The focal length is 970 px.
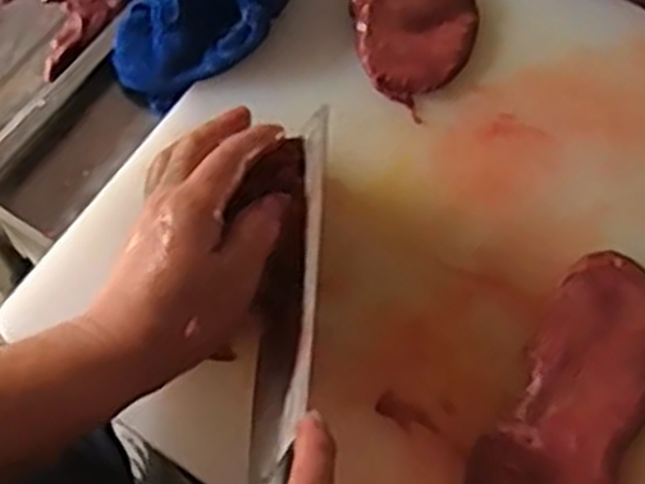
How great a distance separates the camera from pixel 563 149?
1.918 ft

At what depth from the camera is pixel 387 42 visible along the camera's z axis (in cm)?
60.0

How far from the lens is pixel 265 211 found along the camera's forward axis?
0.504 meters

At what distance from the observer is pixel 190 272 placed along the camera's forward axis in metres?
0.464

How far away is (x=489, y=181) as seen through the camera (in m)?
0.573

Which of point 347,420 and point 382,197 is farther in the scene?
point 382,197

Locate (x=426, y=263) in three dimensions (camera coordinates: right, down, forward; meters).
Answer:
(0.059, 0.012, 0.546)

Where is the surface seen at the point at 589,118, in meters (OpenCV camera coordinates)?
(0.165, -0.076, 0.593)

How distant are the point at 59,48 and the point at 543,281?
33.6cm

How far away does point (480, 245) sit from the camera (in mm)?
552

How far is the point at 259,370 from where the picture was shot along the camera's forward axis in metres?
0.522

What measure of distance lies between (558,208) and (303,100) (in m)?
0.165

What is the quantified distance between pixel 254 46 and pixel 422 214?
0.152 m

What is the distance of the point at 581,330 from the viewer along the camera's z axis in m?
0.527

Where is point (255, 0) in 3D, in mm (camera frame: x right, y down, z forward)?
(-41, -148, 593)

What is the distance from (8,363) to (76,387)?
0.032 m

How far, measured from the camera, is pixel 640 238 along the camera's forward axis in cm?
56.2

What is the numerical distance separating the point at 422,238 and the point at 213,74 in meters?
0.167

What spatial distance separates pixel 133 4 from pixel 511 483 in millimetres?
364
